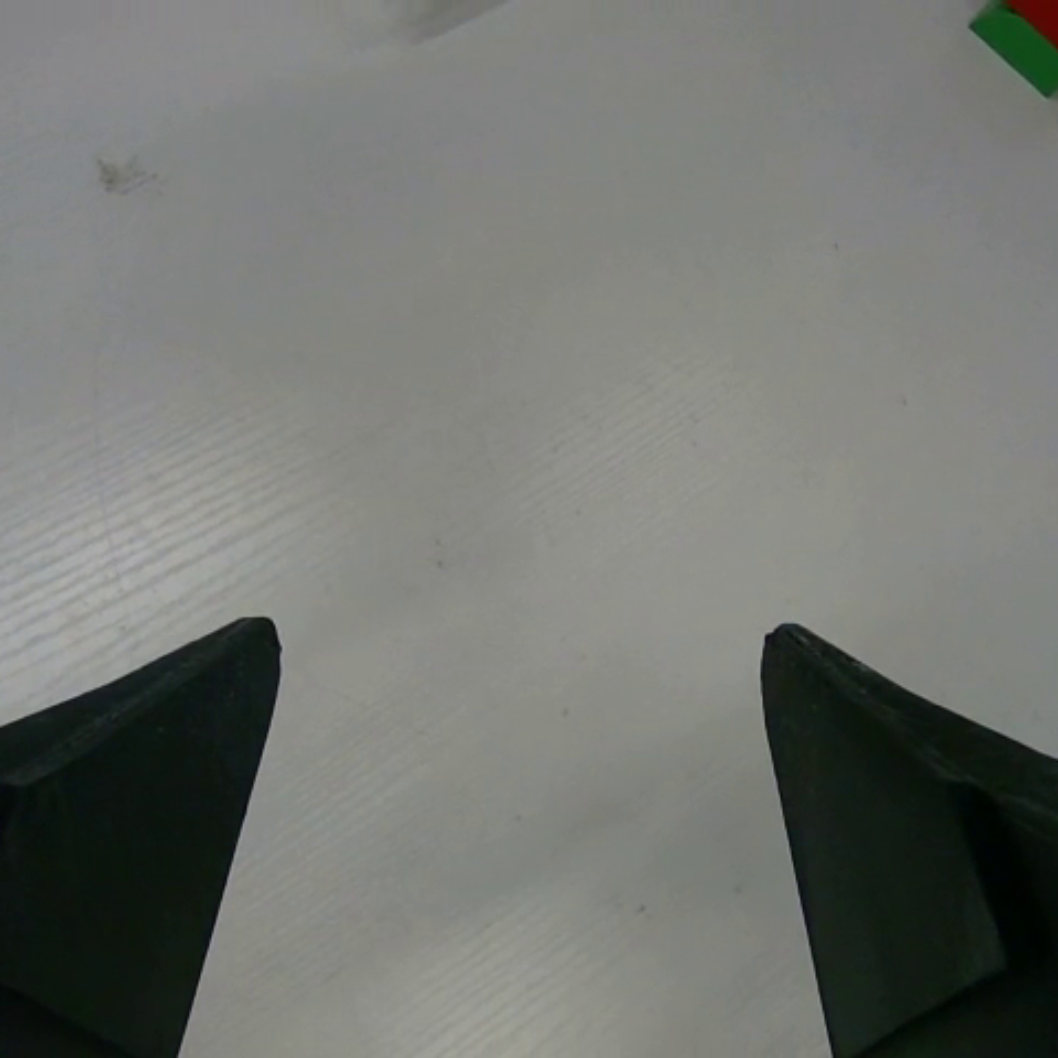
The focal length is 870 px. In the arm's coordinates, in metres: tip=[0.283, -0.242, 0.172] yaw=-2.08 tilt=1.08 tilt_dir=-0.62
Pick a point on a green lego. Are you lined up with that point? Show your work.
Green lego: at (1021, 45)
Where the gripper would land if it went straight down: (443, 672)
Error right in the image ≈ 0.235 m
Error up in the image ≈ 0.265 m
Image right, in the arm's axes = (cos(yaw), sin(yaw)) = (cos(-2.08), sin(-2.08)) = (-0.487, -0.873)
Image up, in the arm's axes = (-sin(yaw), cos(yaw)) = (0.873, -0.487)
Move = error right * image right + error up * image up = 0.235 * (-0.487, -0.873) + 0.265 * (0.873, -0.487) = (0.117, -0.334) m
Goal = tip + move = (0.283, -0.242) + (0.117, -0.334) = (0.400, -0.576) m
Length of the move = sqrt(0.117^2 + (-0.334)^2) = 0.354 m
Lined up (within 0.02 m)? 0.354 >= 0.02, so no
